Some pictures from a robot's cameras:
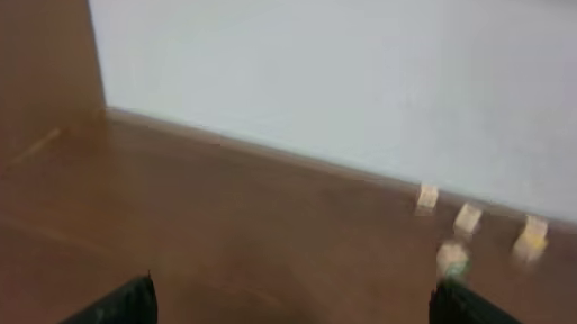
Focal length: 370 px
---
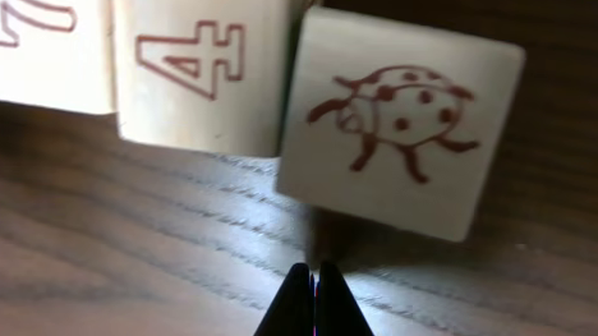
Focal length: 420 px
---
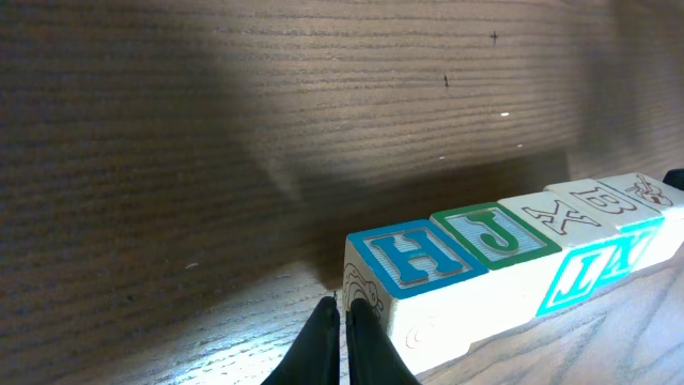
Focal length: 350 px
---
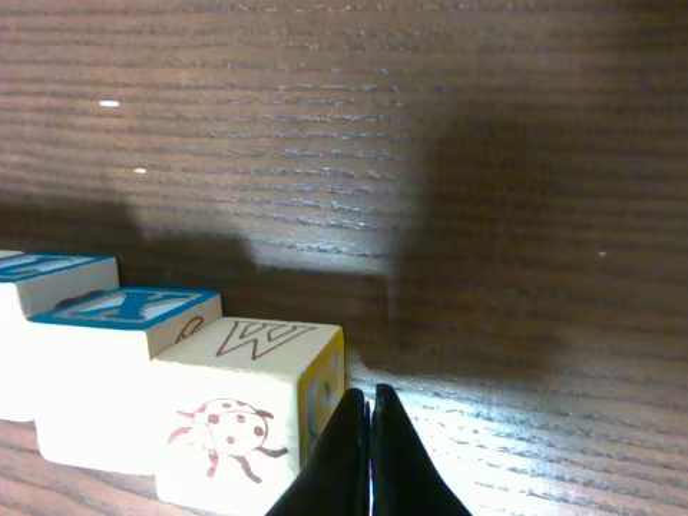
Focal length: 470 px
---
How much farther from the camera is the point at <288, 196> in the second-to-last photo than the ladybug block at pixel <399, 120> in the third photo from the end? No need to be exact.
57 millimeters

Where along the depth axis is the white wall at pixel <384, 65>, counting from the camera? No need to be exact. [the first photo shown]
Approximately 595 millimeters

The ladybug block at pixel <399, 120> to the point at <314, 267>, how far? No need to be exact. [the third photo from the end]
Approximately 56 millimeters

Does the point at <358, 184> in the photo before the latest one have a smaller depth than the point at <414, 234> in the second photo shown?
Nope

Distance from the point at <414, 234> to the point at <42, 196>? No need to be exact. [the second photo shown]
Approximately 101 millimeters

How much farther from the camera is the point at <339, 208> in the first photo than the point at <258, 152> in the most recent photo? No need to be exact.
506 millimeters

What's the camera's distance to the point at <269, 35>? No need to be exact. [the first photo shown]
Approximately 625 millimeters

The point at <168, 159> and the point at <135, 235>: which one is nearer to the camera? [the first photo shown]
The point at <135, 235>

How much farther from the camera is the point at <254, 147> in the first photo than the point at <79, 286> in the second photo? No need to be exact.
614 millimeters

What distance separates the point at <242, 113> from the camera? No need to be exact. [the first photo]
Approximately 725 millimeters

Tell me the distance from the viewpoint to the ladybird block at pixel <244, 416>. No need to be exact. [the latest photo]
Approximately 81 millimeters

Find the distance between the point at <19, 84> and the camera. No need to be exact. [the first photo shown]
Approximately 596 millimeters

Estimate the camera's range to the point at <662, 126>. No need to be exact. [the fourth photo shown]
Approximately 83 millimeters

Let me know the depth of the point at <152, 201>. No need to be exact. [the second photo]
Approximately 109 millimeters

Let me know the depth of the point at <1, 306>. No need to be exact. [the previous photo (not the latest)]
Approximately 82 millimeters

